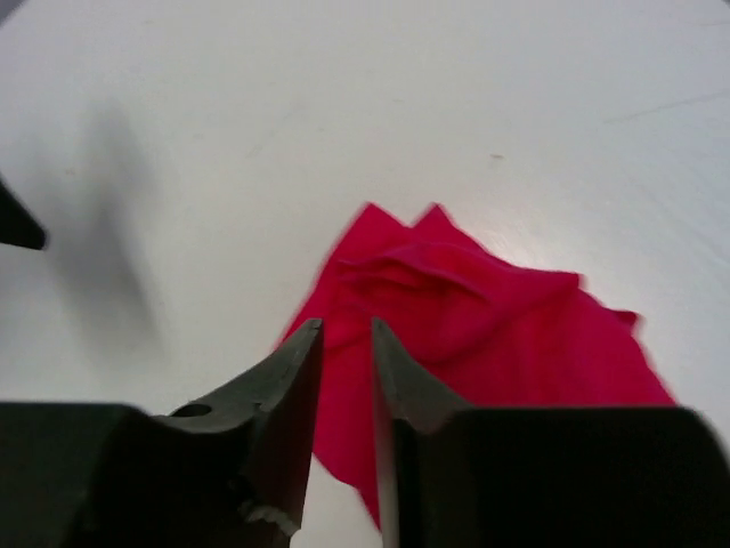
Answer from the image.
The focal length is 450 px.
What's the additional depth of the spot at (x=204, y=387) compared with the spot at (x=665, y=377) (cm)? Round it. 9 cm
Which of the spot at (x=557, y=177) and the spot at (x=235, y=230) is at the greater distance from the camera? the spot at (x=235, y=230)
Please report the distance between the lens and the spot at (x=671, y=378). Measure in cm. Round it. 25 cm
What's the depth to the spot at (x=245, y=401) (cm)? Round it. 8 cm
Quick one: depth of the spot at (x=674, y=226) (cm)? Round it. 27 cm
